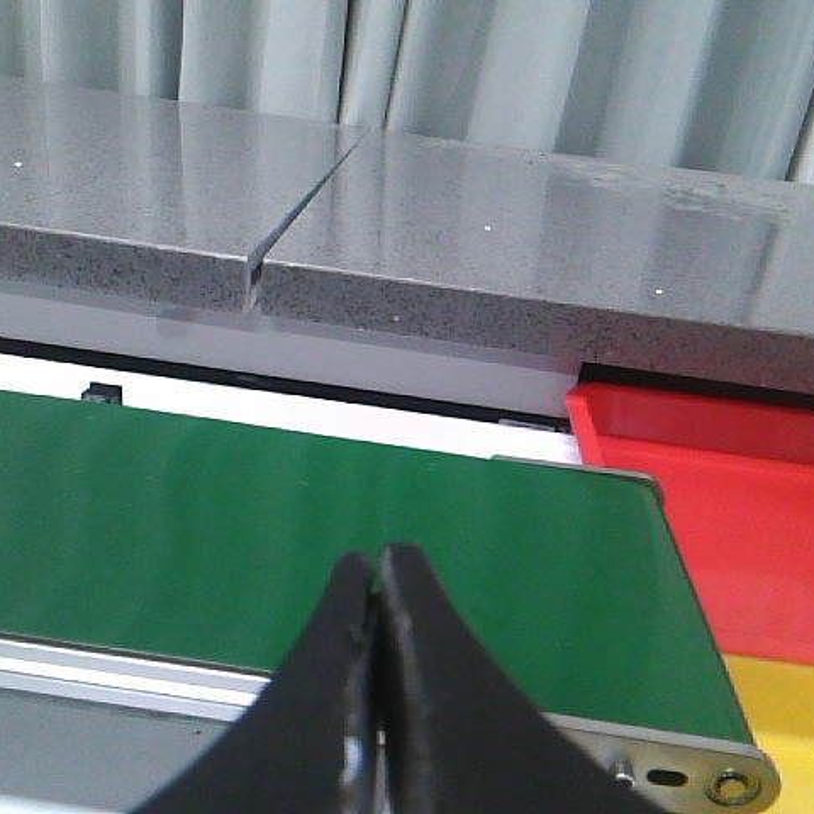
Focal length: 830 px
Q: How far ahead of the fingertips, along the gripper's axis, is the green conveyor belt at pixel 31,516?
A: Roughly 174 mm
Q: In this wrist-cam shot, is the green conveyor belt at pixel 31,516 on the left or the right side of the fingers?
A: Left
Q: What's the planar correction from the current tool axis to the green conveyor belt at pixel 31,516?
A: Left 129 mm and down 82 mm
